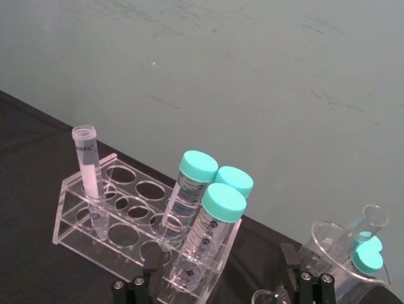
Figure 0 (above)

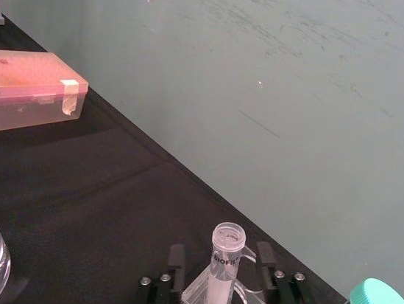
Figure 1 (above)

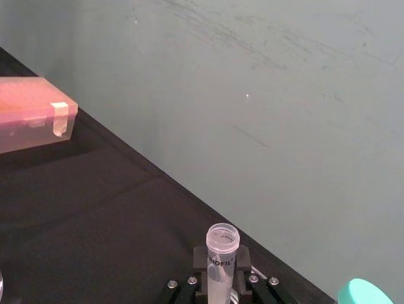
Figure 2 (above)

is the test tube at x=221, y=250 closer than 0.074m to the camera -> no
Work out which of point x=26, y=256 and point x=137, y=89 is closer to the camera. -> point x=26, y=256
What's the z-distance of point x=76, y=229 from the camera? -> 0.292m
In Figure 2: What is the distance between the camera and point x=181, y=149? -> 0.847m
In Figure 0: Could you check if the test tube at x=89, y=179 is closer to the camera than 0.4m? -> yes
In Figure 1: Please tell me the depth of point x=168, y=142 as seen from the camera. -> 0.889m
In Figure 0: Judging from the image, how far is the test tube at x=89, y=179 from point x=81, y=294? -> 0.102m
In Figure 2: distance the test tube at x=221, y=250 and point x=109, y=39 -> 0.876m
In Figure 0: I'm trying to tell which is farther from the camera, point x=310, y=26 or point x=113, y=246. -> point x=310, y=26
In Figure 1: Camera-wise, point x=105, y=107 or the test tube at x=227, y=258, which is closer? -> the test tube at x=227, y=258
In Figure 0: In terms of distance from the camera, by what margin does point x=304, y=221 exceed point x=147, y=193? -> 0.403m
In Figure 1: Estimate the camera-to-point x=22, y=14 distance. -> 1.107m
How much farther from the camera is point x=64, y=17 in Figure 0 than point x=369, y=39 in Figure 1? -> 0.257m
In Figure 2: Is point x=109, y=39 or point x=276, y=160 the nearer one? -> point x=276, y=160
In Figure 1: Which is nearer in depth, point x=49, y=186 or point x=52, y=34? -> point x=49, y=186
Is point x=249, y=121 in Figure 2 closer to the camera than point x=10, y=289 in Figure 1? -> no
